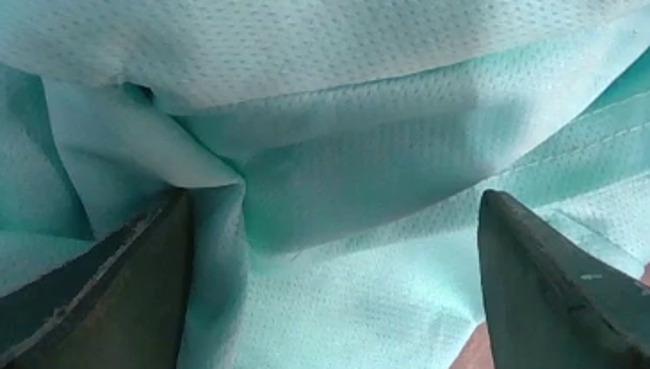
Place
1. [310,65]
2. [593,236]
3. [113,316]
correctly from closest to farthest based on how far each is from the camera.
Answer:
[113,316] → [310,65] → [593,236]

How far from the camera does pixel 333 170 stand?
14.7cm

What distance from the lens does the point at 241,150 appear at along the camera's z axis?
5.61 inches

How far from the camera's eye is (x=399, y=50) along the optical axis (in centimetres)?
12.1

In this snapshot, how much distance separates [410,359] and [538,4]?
0.100 m

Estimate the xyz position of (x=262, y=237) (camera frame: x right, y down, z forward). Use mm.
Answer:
(-13, 10, 158)

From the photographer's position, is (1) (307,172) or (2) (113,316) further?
(1) (307,172)

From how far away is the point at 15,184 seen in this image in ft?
0.449

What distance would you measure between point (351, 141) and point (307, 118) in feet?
0.035

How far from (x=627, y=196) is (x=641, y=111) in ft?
0.068

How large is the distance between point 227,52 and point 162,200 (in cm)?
3.6

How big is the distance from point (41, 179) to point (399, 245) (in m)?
0.080

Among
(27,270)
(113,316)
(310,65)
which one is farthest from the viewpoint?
(27,270)

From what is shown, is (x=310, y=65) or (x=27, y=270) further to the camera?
(x=27, y=270)

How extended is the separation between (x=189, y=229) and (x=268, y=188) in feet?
0.056

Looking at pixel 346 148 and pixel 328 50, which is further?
pixel 346 148

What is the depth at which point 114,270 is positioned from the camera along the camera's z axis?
0.104 m

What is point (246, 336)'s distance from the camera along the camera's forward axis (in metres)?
0.166

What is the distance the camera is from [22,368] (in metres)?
0.073

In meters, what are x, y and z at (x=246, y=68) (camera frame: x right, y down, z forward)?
(-0.012, -0.018, 0.117)

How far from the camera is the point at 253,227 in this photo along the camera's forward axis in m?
0.157

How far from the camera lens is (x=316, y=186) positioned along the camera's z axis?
0.489 ft

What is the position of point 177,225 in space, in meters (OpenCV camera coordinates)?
(-0.025, 0.007, 0.133)
